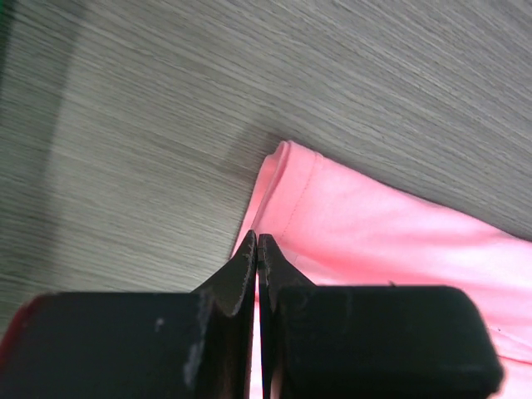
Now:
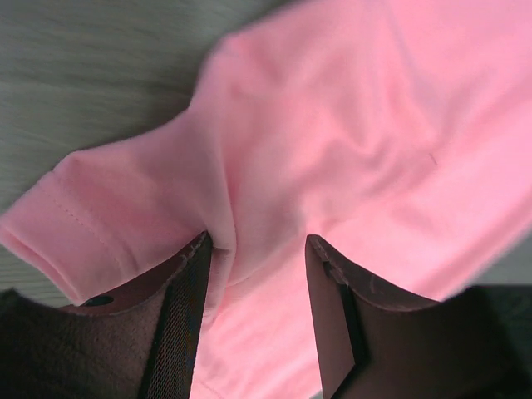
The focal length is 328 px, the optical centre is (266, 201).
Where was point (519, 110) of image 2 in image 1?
out of view
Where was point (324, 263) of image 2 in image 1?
on the gripper
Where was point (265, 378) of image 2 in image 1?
out of view
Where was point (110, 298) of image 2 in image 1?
on the gripper
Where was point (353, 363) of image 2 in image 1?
on the gripper
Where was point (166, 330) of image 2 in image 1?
on the gripper
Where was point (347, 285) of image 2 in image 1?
on the gripper
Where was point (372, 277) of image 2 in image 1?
on the gripper
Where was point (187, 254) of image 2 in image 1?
on the gripper
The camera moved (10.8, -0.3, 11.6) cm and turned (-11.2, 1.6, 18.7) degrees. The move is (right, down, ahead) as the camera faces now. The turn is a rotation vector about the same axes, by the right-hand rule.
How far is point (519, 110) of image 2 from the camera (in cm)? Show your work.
In image 1: out of view, so can't triangulate
Estimated depth ≈ 17.8 cm
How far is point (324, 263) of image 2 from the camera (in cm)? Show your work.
In image 1: it moves with the camera, so can't triangulate
Estimated depth ≈ 11.0 cm
